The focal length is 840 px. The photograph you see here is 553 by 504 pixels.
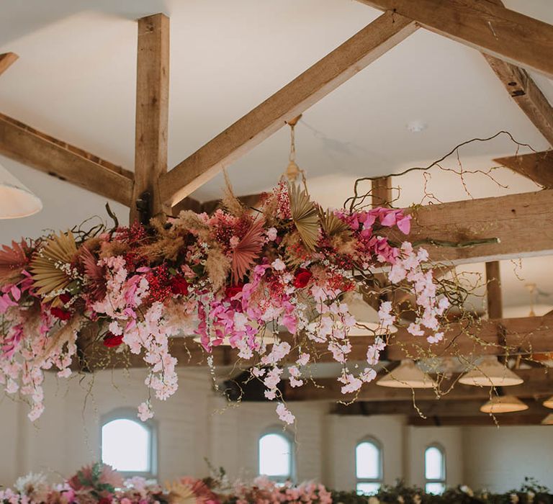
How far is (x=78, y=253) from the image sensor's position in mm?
3434

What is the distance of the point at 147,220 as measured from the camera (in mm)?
4043

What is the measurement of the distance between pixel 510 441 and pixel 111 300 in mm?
14754

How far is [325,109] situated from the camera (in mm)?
5191

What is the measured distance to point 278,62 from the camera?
461cm

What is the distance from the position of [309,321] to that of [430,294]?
24.4 inches

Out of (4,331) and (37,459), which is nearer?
(4,331)

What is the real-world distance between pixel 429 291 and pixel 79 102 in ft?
9.13

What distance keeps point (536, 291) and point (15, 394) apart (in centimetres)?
595

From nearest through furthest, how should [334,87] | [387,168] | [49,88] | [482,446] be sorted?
1. [334,87]
2. [49,88]
3. [387,168]
4. [482,446]

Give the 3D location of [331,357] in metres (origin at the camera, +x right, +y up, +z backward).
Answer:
(0.53, -1.01, -8.10)

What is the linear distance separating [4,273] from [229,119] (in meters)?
2.19

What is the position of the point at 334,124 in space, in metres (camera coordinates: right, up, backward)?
(0.37, 0.82, -5.41)

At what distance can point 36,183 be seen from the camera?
574 cm

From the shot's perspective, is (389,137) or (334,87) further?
(389,137)

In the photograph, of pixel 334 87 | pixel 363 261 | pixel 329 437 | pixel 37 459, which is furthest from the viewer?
pixel 329 437

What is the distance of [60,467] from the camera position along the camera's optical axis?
8344 mm

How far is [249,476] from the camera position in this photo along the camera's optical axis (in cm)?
1102

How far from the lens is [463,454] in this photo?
17.2 metres

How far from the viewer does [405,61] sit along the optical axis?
458 cm

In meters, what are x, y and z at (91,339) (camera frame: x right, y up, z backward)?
(-0.94, -0.45, -4.31)

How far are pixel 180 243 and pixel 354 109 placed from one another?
2.22 m

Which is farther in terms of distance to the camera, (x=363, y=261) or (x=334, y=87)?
(x=334, y=87)
